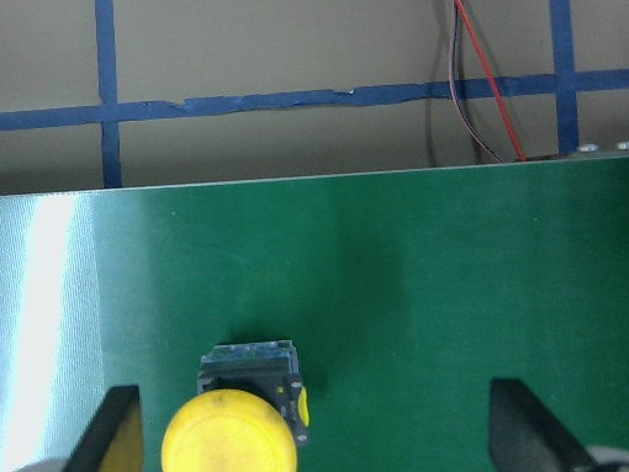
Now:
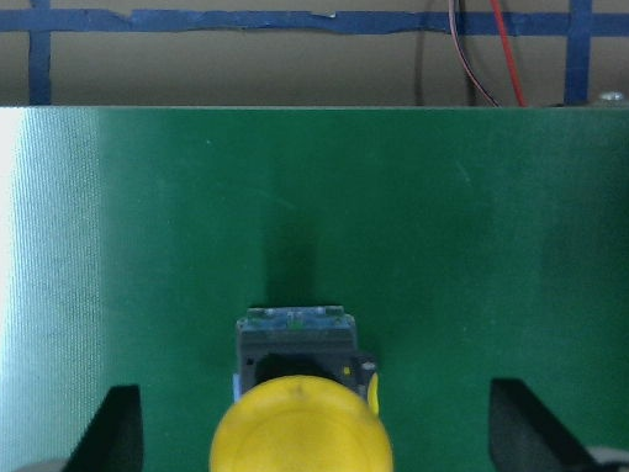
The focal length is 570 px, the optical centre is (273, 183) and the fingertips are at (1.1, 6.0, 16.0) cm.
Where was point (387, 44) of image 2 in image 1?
[400, 112]
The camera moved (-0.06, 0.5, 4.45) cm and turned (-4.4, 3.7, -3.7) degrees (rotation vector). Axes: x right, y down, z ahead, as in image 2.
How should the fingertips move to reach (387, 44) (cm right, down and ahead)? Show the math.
Same point in image 1: (400, 112)
Lens distortion: small
With the camera's turn undone = (400, 112) rotated by (4.4, -3.7, 3.7) degrees = (369, 75)
Parallax in y = 75 - 44 = 31 px
Pixels from centre = 75 - 183 = -108 px
Depth = (focal length × move down - pixels from centre × move ahead) / parallax = (570 × 0.5 - (-108) × 4.45) / 31 = (285 - (-480.6)) / 31 = 765.6 / 31 = 24.7 cm
Right of the camera = (x - centre x) × depth / focal length = (387 - 273) × 24.7 / 570 = 4.9 cm
Down from the camera = (y - centre y) × depth / focal length = (44 - 183) × 24.7 / 570 = -6.0 cm
Offset = (right, down, depth) - fingertips = (4.9, -6.0, 24.7) - (1.1, 6.0, 16.0) = (3.8, -12.0, 8.7) cm
If I closed now, would that point be between the fingertips? no
